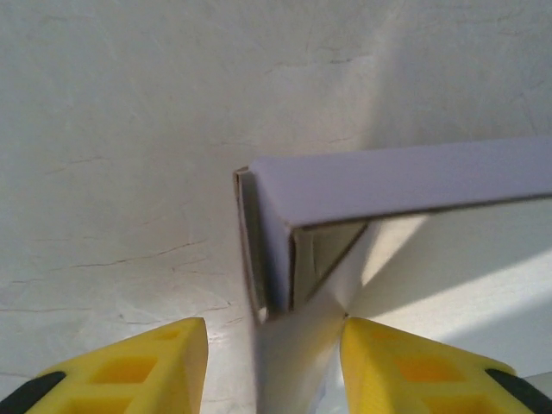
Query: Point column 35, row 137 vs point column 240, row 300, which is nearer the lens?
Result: point column 35, row 137
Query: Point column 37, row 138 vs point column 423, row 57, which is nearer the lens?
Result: point column 37, row 138
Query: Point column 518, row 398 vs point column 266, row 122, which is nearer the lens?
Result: point column 518, row 398
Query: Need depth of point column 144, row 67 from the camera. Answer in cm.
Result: around 10.6 cm
